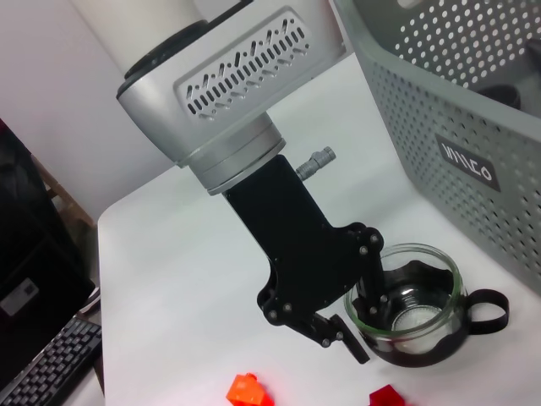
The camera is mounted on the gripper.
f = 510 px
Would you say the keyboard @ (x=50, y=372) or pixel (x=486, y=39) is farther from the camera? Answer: the keyboard @ (x=50, y=372)
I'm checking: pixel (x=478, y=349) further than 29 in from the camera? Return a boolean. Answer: false
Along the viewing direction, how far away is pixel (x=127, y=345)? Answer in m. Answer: approximately 0.476 m
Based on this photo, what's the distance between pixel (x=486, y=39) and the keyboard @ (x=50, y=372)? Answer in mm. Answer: approximately 750 mm
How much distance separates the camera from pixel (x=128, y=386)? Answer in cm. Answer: approximately 43.5 cm
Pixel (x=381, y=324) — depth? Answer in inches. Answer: approximately 13.7 in
